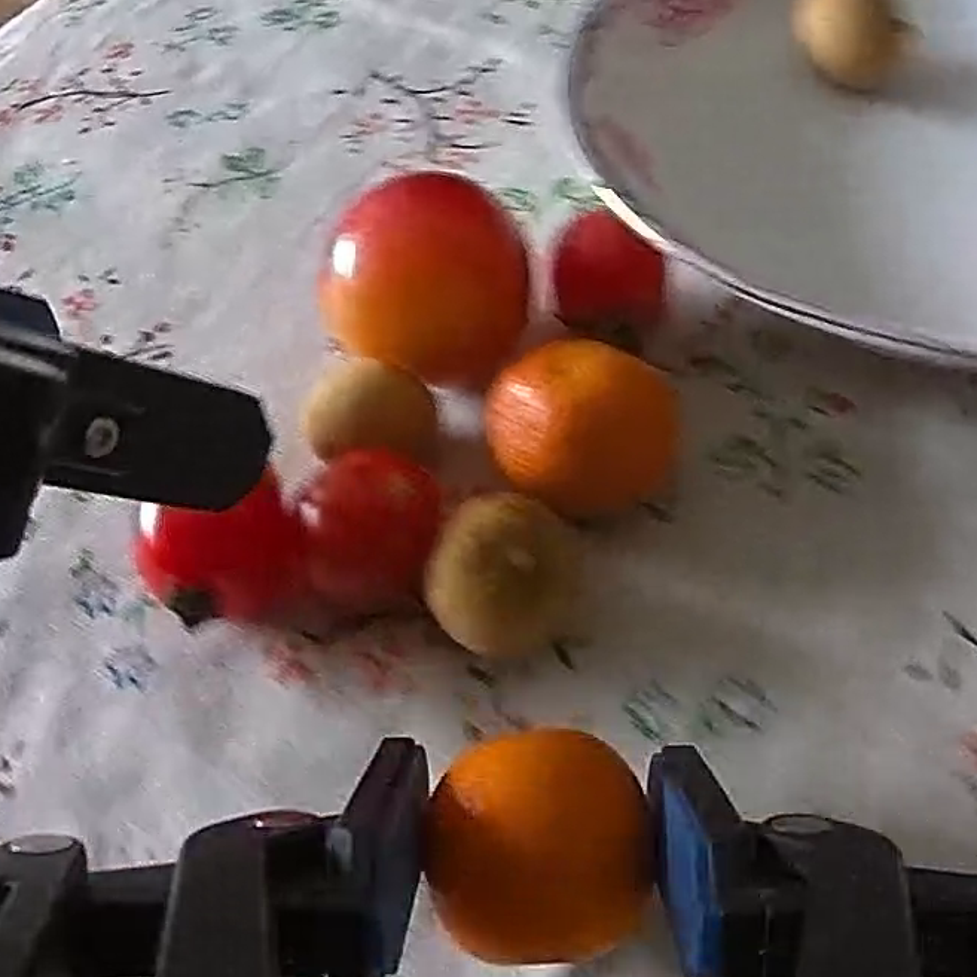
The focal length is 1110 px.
The depth of the pale brown fruit seen at 501,583 is 7 in.
Width-wise, the pale brown fruit seen at 501,583 comes in at 1 in.
The camera depth at the flowered plate seen at 897,220 is 9 in.
A straight line from the pale brown fruit seen at 501,583 to the flowered plate seen at 897,220 would be 5 in long.
